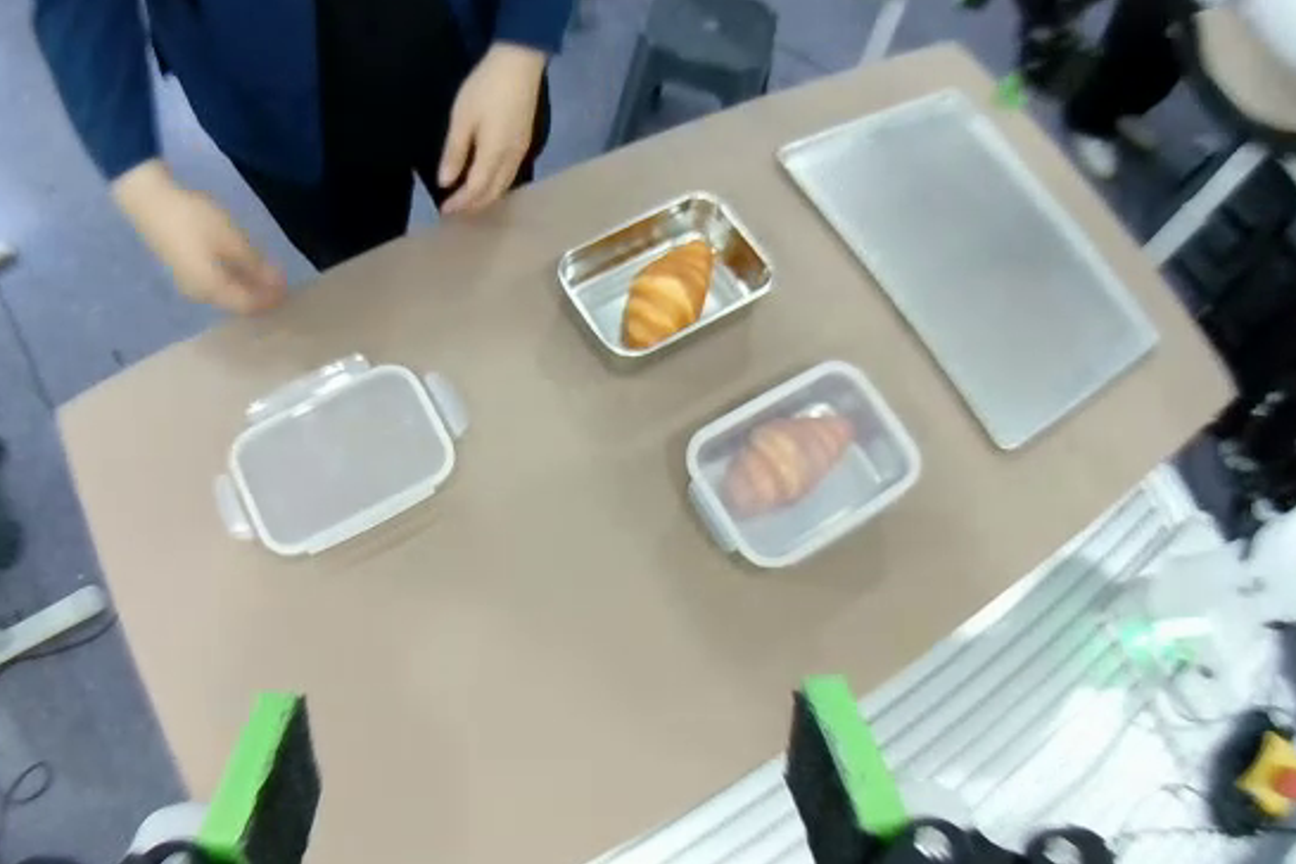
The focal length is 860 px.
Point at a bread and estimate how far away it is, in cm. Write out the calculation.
Location: (665, 295)
Edge pixels: (650, 266), (685, 325)
Span in pixels = √((685 - 650)² + (325 - 266)²) = 69 px
Actual span ≈ 6.5 cm
Distance = focal length × actual span / span in pixels = 860 × 6.5 / 69 = 81.0 cm
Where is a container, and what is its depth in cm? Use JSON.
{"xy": [877, 473], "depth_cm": 75.3}
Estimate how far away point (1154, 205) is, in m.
2.066
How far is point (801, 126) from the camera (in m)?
0.915
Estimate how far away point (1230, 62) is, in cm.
123.9
